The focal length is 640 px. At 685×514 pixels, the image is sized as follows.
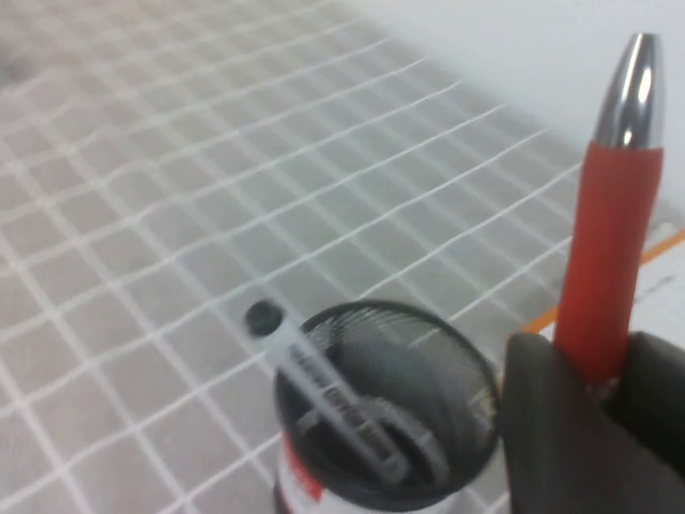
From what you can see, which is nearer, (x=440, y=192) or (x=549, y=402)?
(x=549, y=402)

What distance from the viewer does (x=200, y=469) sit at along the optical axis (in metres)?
0.33

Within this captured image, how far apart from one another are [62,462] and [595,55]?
44.0cm

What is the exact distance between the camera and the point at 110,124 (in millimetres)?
471

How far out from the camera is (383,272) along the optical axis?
0.42 m

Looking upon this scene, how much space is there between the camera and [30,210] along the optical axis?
0.41 m

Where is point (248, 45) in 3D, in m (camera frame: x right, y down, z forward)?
(-0.075, -0.194, 0.575)

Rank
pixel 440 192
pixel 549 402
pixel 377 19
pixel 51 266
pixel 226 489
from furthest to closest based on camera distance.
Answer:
pixel 377 19 > pixel 440 192 > pixel 51 266 > pixel 226 489 > pixel 549 402

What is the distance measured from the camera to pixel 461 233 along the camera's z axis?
0.46 meters

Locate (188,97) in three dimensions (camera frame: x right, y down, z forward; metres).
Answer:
(-0.113, -0.130, 0.507)

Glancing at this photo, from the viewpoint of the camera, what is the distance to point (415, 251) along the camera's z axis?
0.43 m

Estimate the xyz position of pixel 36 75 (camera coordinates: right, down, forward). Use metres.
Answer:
(-0.227, -0.145, 0.500)

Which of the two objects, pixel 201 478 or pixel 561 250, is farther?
pixel 561 250

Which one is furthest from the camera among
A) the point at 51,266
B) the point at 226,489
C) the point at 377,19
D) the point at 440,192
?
the point at 377,19

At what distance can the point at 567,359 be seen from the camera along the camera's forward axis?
0.359 feet

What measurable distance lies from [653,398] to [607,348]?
0.034 feet

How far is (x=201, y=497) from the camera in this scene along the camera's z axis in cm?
31.6

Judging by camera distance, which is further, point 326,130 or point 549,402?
point 326,130

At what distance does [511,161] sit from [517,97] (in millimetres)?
64

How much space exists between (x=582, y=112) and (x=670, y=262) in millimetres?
139

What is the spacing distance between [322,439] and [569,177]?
13.78 inches

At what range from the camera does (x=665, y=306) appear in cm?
40.4

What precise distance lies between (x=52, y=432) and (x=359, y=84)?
1.217 feet
